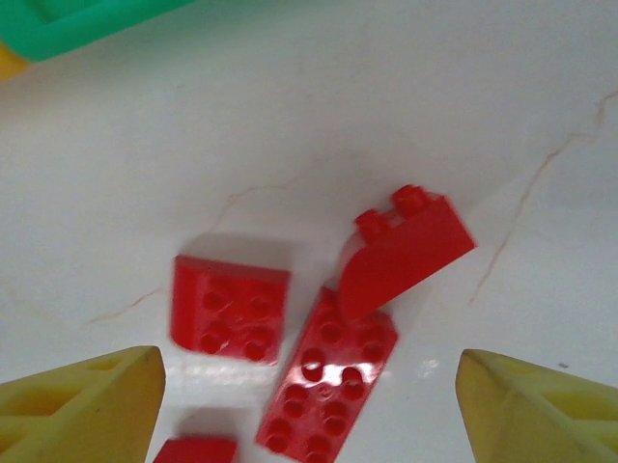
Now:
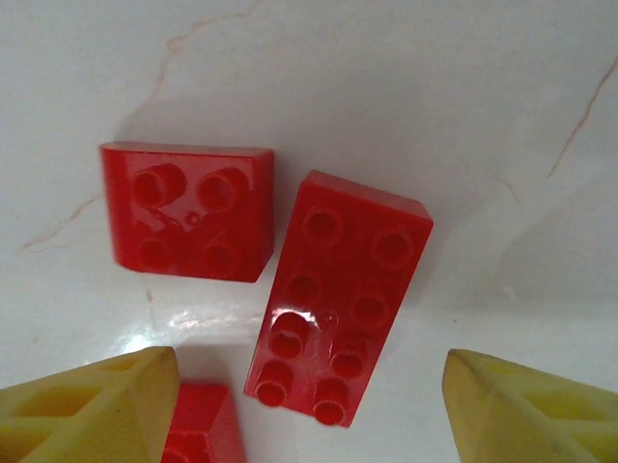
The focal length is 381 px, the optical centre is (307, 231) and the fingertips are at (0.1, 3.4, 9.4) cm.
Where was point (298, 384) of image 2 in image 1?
[296, 438]
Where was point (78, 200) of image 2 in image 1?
[143, 291]
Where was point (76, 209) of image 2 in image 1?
[139, 298]
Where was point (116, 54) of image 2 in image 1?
[191, 200]
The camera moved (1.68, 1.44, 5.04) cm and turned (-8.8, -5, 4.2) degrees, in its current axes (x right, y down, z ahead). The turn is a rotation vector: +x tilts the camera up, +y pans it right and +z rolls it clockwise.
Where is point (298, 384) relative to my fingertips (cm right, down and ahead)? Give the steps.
In image 1: (296, 438)
Lens distortion: small
With the camera's turn undone = (296, 438) rotated by (8.8, 5, -4.2) degrees = (341, 367)
Disparity in x = 341 - 298 = 43 px
Pixels from centre = 341 - 307 = 34 px
Depth = (focal length * move right - pixels from centre * move ahead) / disparity = (381 * 1.68 - 34 * 5.04) / 43 = (640.08 - 171.36) / 43 = 468.72 / 43 = 10.9 cm
Right of the camera = (x - centre x) * depth / focal length = (298 - 307) * 10.9 / 381 = -0.3 cm
Down from the camera = (y - centre y) * depth / focal length = (384 - 231) * 10.9 / 381 = 4.4 cm
Offset = (right, down, depth) - fingertips = (-0.3, 4.4, 10.9) - (0.1, 3.4, 9.4) = (-0.4, 1.0, 1.5) cm
Between the fingers? maybe
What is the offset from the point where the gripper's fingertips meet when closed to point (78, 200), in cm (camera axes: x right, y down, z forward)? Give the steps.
In image 1: (143, 291)
Lens distortion: small
With the camera's turn undone = (143, 291) rotated by (8.8, 5, -4.2) degrees = (186, 241)
Disparity in x = 186 - 78 = 108 px
Pixels from centre = 186 - 307 = -121 px
Depth = (focal length * move right - pixels from centre * move ahead) / disparity = (381 * 1.68 - (-121) * 5.04) / 108 = (640.08 - (-609.84)) / 108 = 1249.92 / 108 = 11.6 cm
Right of the camera = (x - centre x) * depth / focal length = (78 - 307) * 11.6 / 381 = -7.0 cm
Down from the camera = (y - centre y) * depth / focal length = (200 - 231) * 11.6 / 381 = -0.9 cm
Offset = (right, down, depth) - fingertips = (-7.0, -0.9, 11.6) - (0.1, 3.4, 9.4) = (-7.1, -4.3, 2.2) cm
Between the fingers? no
